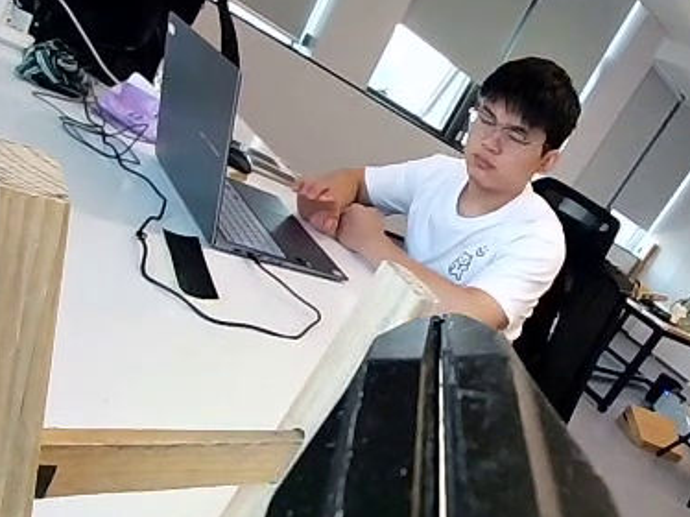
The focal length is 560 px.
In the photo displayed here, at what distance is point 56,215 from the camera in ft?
0.447

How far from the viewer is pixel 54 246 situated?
0.451ft

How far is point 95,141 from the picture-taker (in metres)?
0.921

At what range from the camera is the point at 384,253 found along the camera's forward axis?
1047 mm

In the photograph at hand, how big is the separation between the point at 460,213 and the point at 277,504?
106.2cm

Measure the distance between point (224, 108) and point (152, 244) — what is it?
200 millimetres

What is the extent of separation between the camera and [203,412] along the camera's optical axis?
1.551 feet

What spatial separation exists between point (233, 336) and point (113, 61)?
802 mm

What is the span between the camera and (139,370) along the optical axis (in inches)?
19.09

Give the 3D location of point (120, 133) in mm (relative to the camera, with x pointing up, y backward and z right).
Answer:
(204, -1011, -365)

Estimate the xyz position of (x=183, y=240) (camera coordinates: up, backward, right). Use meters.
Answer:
(0.020, -0.749, -0.201)

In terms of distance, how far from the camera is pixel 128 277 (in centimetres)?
60.7

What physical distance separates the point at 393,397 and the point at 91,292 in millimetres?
542

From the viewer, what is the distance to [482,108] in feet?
3.218

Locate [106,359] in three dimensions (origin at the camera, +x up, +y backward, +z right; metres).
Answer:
(-0.082, -0.479, -0.189)

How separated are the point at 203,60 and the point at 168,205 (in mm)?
206

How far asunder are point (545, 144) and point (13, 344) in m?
0.953

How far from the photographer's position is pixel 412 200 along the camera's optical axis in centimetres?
119.4
